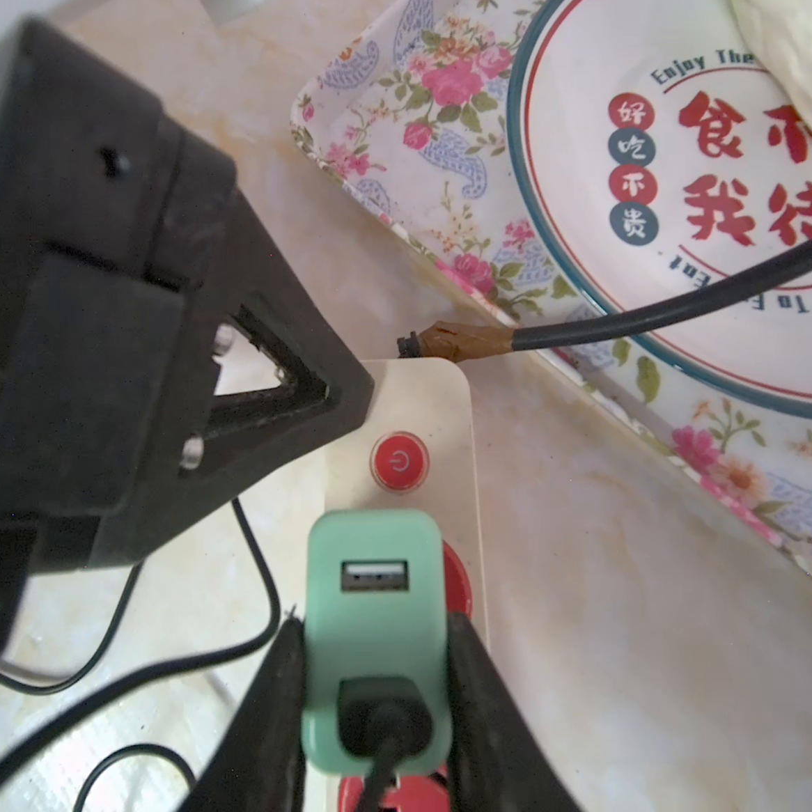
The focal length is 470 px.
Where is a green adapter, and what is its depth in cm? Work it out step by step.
Location: (373, 552)
Endpoints: (305, 643), (447, 641)
Span in pixels = √((447 - 305)² + (643 - 641)²) = 142 px
True span ≈ 2.6 cm
Distance from the camera = focal length · true span / span in pixels = 470 · 2.6 / 142 = 8.6 cm
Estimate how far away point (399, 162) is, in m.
0.202
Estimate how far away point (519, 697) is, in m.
0.149
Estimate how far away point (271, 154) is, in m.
0.210
